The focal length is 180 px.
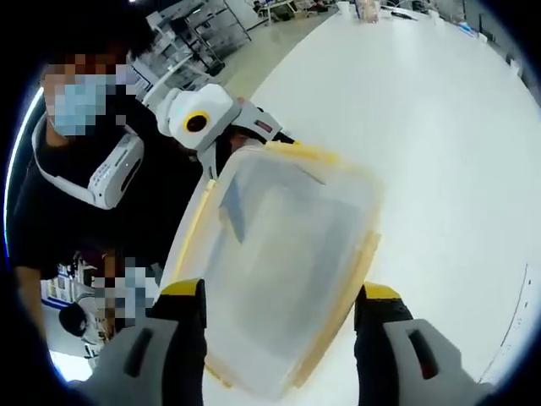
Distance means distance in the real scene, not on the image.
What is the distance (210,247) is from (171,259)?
0.102 meters

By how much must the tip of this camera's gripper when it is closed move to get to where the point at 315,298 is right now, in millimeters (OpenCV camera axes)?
(26, 39, 39)

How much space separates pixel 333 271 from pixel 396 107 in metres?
0.253

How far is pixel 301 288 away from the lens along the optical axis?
6.92 inches

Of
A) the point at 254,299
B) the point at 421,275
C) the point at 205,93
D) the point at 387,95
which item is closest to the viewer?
the point at 421,275

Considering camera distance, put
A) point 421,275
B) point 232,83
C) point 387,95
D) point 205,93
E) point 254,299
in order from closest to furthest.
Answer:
point 421,275
point 205,93
point 254,299
point 387,95
point 232,83

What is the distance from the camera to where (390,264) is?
149 mm

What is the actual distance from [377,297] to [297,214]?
0.137 meters

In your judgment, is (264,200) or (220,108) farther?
(264,200)

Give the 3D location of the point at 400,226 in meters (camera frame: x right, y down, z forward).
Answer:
(0.126, 0.020, 0.157)

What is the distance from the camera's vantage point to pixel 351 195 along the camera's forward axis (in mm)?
190

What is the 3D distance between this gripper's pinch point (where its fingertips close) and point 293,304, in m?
0.067

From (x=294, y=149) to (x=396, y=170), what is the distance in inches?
5.06

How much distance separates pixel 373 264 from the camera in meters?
0.157

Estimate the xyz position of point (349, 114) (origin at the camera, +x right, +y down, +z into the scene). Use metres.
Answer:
(0.104, -0.138, 0.228)

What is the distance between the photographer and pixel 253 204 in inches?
9.29

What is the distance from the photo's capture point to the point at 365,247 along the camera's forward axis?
99mm

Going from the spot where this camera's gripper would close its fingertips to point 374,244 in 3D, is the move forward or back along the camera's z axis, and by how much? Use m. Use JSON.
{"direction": "back", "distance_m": 0.026}

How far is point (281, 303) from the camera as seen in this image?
17.7 centimetres

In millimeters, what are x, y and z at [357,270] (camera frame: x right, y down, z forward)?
(47, 39, 97)

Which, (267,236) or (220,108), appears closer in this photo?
(220,108)

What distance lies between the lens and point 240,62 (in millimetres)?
2504

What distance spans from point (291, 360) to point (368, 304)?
0.143 metres

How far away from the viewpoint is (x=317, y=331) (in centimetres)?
15.2

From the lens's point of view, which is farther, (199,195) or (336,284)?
(199,195)

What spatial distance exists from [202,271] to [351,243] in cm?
20.3

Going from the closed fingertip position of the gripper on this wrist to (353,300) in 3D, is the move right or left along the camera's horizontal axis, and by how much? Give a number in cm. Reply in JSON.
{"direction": "right", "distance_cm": 3.4}
